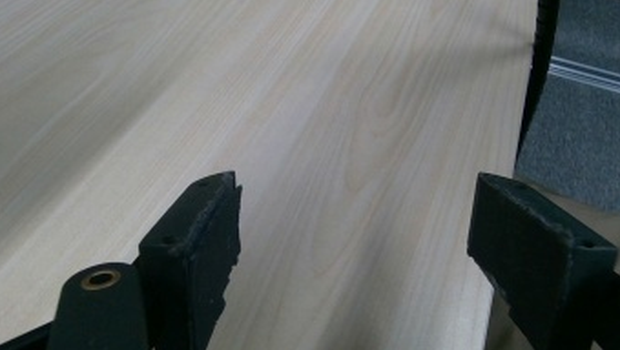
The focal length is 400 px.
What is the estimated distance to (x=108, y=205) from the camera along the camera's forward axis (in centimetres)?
17.8

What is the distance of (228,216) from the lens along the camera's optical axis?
0.09 metres

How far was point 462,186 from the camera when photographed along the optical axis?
18.2 cm

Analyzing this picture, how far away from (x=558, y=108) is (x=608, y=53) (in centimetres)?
32.8

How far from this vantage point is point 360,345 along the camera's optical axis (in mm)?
143

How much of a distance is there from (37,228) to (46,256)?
0.050ft

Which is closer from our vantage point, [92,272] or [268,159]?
[92,272]

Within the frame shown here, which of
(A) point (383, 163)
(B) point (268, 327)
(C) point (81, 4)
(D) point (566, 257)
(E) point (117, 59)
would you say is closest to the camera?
(D) point (566, 257)

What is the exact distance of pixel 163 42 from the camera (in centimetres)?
24.3

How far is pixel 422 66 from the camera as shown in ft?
0.76

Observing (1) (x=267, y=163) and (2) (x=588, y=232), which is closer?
(2) (x=588, y=232)

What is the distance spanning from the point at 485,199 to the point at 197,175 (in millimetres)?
132

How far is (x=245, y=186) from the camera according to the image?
18.3cm

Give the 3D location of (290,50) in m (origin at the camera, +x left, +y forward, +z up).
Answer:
(0.011, 0.240, 0.076)

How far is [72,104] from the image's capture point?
0.21m

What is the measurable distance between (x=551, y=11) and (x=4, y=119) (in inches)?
13.40

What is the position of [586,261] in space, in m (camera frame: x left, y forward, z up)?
(-0.048, 0.067, -0.015)

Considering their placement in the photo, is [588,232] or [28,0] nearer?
[588,232]

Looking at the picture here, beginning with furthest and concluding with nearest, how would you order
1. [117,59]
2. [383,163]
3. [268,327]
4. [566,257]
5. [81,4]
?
[81,4] > [117,59] > [383,163] > [268,327] > [566,257]

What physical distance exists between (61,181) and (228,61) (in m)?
0.11

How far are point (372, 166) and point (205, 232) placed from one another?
0.407 ft

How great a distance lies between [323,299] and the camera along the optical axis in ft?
0.50

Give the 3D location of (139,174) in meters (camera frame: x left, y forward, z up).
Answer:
(0.080, 0.188, 0.000)
